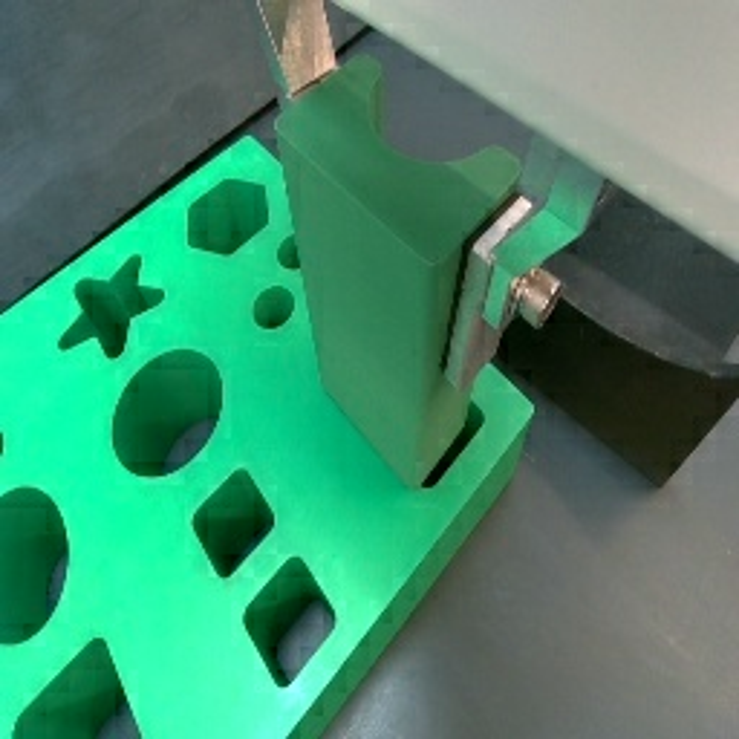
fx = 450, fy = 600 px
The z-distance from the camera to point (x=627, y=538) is 8.4 inches.
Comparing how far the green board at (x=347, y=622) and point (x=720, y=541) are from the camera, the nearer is the green board at (x=347, y=622).
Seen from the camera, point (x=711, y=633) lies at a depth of 7.6 inches.
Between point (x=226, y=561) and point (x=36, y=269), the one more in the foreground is point (x=226, y=561).
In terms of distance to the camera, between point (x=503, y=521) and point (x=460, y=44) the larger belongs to point (x=503, y=521).
